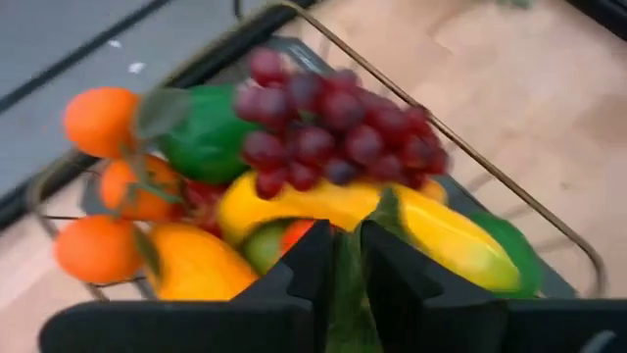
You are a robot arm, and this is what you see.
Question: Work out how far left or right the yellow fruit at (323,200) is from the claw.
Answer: 0.6 cm left.

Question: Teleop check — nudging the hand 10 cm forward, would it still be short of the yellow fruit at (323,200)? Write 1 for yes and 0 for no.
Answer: 0

